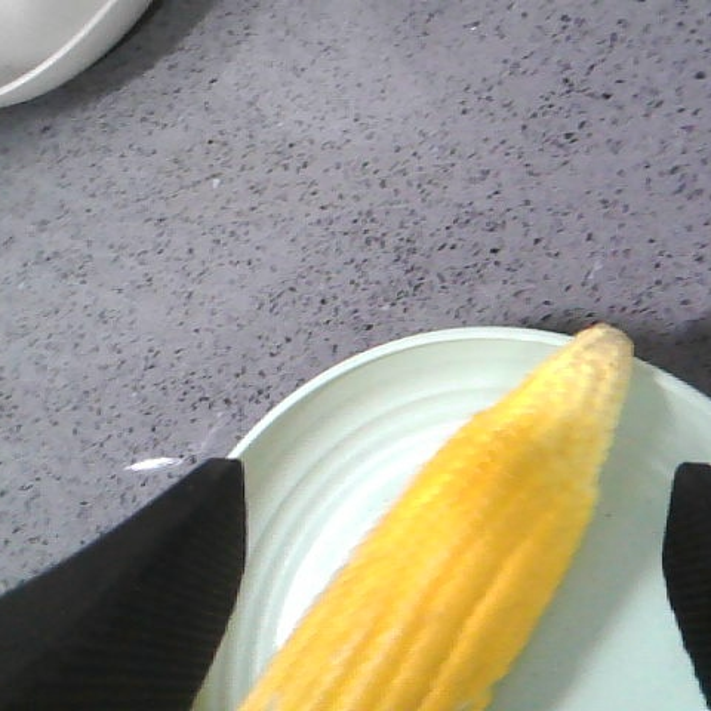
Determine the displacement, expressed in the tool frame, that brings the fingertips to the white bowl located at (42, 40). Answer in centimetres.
Left: 17.2 cm, up: 7.4 cm, forward: 23.1 cm.
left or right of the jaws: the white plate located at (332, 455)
Left.
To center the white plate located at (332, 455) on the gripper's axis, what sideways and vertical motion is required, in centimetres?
Left: 3.5 cm, down: 3.3 cm.
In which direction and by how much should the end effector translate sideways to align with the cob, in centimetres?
Left: 0.7 cm.
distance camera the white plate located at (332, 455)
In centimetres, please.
About 20.2 cm.
